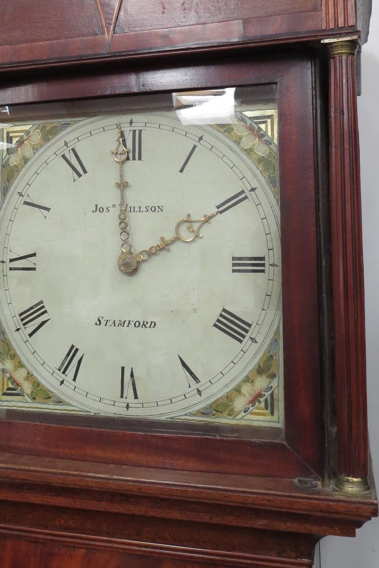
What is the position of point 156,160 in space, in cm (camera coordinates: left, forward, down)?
(4, 79, -15)

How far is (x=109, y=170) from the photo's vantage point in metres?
0.80

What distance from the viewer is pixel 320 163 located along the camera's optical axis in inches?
29.2

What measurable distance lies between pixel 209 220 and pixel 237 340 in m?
0.14

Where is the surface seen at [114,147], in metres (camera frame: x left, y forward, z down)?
(0.09, 0.80, -0.17)

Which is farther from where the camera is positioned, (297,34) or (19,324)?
(19,324)

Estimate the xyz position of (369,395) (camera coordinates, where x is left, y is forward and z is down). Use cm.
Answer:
(-31, 120, 19)

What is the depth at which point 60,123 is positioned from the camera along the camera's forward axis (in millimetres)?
812

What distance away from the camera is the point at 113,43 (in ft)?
2.44

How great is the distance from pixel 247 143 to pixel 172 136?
0.09 m

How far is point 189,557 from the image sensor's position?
0.82 m

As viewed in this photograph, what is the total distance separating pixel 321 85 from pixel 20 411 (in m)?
0.54

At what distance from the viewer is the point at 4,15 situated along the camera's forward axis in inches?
30.6

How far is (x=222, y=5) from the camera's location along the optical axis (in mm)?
723

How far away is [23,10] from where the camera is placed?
30.4 inches

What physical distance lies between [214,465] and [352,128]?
0.40 meters

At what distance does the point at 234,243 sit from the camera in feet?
2.52

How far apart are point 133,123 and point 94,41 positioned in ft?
0.36

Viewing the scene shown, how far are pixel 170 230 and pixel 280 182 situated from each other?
140 millimetres
